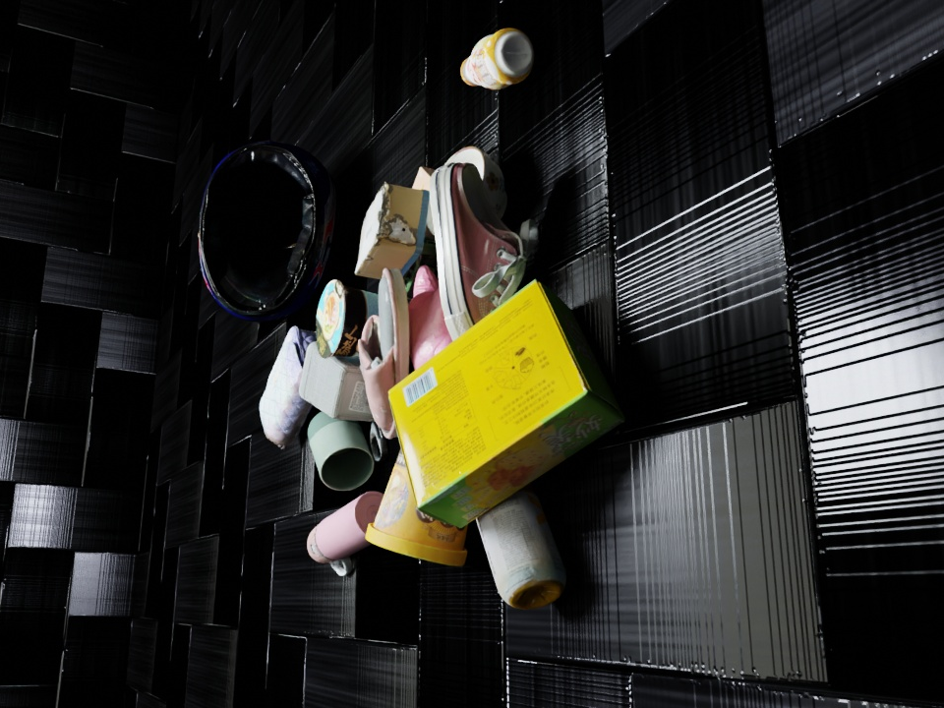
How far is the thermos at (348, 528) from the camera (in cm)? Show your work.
Edges: (372, 491), (322, 563)
Actual size across the line of sight ~ 12.6 cm
Size in the image = sqrt((372 - 322)**2 + (563 - 491)**2) = 88 px
Focal length ~ 900 px
Depth = focal length * actual size / size in the image = 900 * 12.6 / 88 = 128.9 cm
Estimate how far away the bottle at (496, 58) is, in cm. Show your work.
Edges: (460, 67), (532, 67)
Actual size across the line of sight ~ 8.7 cm
Size in the image = 532 - 460 = 72 px
Depth = focal length * actual size / size in the image = 900 * 8.7 / 72 = 108.7 cm
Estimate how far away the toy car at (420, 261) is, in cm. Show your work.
Edges: (428, 233), (408, 300)
Actual size across the line of sight ~ 9.4 cm
Size in the image = sqrt((428 - 408)**2 + (300 - 233)**2) = 70 px
Depth = focal length * actual size / size in the image = 900 * 9.4 / 70 = 120.9 cm
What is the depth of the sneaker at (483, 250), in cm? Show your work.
Edges: (448, 165), (469, 329)
Actual size across the line of sight ~ 18.0 cm
Size in the image = sqrt((469 - 448)**2 + (329 - 165)**2) = 165 px
Depth = focal length * actual size / size in the image = 900 * 18.0 / 165 = 98.2 cm
